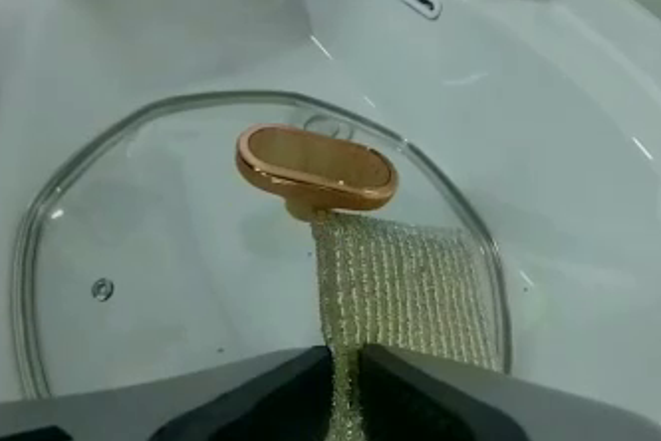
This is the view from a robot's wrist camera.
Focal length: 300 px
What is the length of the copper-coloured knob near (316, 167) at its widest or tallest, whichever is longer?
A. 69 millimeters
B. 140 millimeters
A

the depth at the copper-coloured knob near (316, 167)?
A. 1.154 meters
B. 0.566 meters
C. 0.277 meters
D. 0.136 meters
D

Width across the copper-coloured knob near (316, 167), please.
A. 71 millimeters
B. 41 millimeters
B

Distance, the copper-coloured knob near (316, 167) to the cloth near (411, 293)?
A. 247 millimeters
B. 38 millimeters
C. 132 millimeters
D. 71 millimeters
D

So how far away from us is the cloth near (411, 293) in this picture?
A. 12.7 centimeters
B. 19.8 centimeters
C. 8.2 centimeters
A

